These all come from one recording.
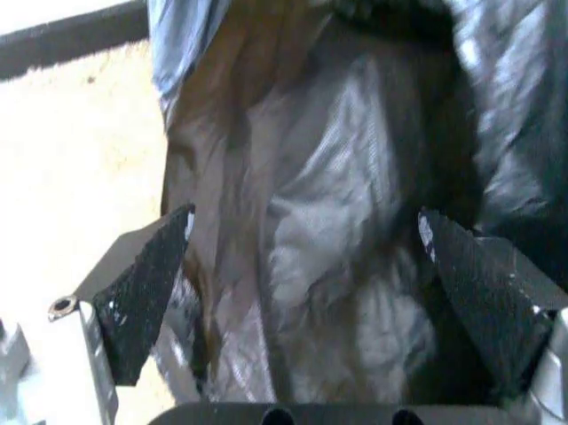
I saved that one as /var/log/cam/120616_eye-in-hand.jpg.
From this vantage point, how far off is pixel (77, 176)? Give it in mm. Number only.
388
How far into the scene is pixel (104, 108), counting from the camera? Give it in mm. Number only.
410
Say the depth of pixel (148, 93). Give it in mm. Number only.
421
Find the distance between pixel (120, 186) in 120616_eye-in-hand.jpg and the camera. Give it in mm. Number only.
390
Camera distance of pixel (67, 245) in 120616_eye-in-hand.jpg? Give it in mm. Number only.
367
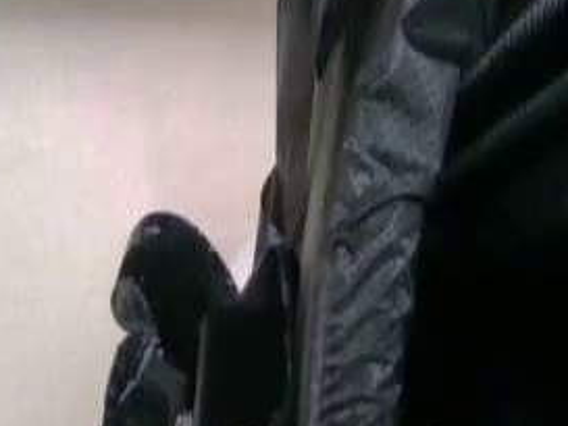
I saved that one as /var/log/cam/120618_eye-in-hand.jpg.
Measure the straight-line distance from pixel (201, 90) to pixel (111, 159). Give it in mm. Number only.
55
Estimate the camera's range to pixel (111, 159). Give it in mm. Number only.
355
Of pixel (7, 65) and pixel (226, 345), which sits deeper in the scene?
pixel (7, 65)
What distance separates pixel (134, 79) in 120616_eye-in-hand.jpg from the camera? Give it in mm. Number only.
422
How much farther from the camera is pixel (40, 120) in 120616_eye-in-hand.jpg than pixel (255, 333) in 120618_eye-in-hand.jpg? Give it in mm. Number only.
281
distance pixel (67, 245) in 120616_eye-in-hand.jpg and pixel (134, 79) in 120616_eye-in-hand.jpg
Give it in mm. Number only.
197
